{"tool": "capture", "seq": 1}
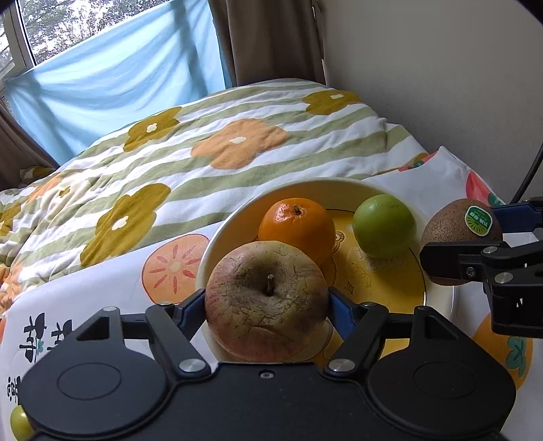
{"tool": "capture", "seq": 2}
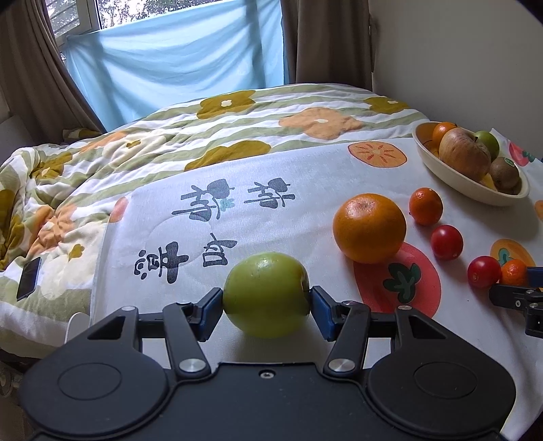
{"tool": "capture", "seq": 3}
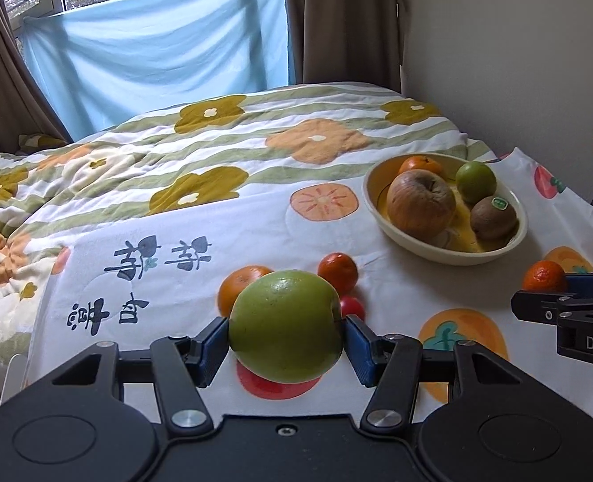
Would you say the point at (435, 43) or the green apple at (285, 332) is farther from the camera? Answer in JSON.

{"answer": "point at (435, 43)"}

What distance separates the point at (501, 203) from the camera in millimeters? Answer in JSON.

{"answer_mm": 311}

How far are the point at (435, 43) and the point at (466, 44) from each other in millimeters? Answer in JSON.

{"answer_mm": 188}

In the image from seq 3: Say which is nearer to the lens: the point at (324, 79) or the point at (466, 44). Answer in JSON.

{"answer": "point at (466, 44)"}

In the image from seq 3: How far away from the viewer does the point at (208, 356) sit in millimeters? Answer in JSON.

{"answer_mm": 108}

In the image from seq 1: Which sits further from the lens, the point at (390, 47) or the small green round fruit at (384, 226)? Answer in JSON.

{"answer": "point at (390, 47)"}

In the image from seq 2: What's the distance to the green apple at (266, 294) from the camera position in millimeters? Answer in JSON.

{"answer_mm": 126}

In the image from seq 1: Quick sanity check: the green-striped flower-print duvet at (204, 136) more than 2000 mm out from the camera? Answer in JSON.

{"answer": false}

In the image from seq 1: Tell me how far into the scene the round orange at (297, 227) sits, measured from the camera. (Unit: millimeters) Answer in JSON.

{"answer_mm": 180}

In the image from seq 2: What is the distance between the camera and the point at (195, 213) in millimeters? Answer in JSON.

{"answer_mm": 258}

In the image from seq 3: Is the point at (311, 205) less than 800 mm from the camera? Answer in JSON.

{"answer": true}

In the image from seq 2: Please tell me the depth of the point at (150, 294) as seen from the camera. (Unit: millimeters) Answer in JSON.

{"answer_mm": 192}

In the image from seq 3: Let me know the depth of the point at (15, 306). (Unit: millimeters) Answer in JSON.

{"answer_mm": 525}

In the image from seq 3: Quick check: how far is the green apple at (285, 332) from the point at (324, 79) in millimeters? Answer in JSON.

{"answer_mm": 1535}

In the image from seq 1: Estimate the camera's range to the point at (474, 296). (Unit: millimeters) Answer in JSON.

{"answer_mm": 165}

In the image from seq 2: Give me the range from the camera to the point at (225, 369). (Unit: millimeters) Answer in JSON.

{"answer_mm": 61}

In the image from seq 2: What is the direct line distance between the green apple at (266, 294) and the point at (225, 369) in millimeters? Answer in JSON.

{"answer_mm": 67}

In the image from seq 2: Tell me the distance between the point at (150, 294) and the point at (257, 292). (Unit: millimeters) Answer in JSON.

{"answer_mm": 115}

